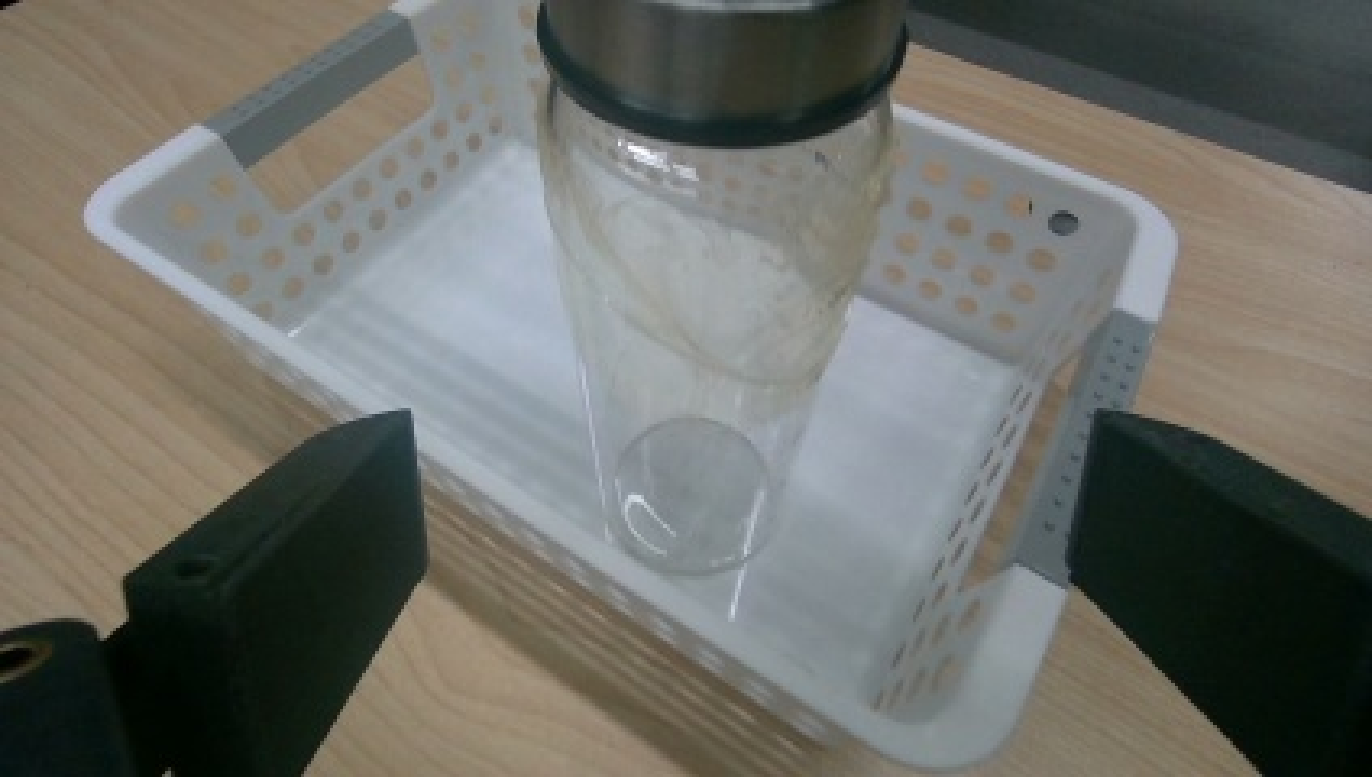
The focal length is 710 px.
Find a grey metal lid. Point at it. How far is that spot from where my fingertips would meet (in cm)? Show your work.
Where the fingertips would meet: pixel (740, 429), depth: about 11.2 cm
Grey metal lid: pixel (697, 72), depth: about 8.2 cm
Ahead = object depth - fingertip depth = 8.2 - 11.2 = -3.0 cm
Right of the fingertips: about -0.7 cm
Down from the fingertips: about -4.3 cm
Straight-line distance = sqrt(ahead^2 + right^2 + down^2) = sqrt((-3.0)^2 + (-0.7)^2 + (-4.3)^2) = 5.3 cm
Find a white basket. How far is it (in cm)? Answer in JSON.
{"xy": [383, 289], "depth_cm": 27.4}
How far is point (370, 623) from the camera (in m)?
0.077
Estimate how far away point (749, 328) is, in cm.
11.6
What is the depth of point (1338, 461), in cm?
23.4
